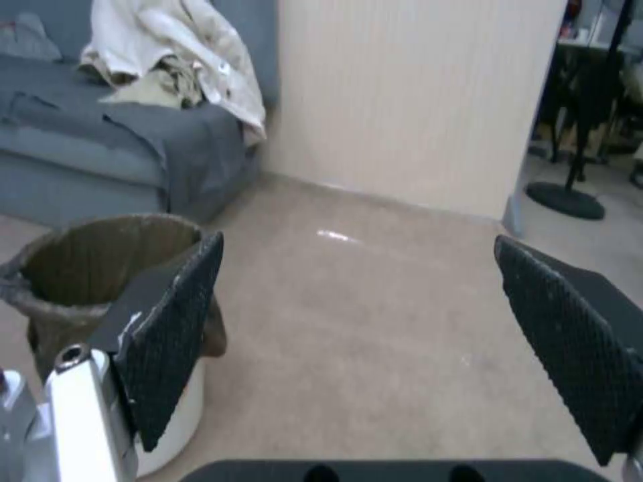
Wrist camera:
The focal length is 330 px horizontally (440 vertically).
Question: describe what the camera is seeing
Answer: An open gripper with black textured pads over a beige floor, with a lined trash can on the left, a blue-grey sofa with crumpled clothes on it behind, a pale panel, and a black round-based stand at the upper right.

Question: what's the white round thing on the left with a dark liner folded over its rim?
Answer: a trash can with a bag in it

Question: Next, the distance between point x=257, y=292 and point x=301, y=166. Answer in centimeters.
Answer: I get 76 cm.

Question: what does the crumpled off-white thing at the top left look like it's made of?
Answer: fabric

Question: Find the real distance, not the image one, between the trash can near x=80, y=268 and point x=526, y=43. Answer in centimeters.
Answer: ~149 cm

Question: Is point x=584, y=220 less than 70 cm from the camera? Write 1 for yes and 0 for no.
Answer: 0

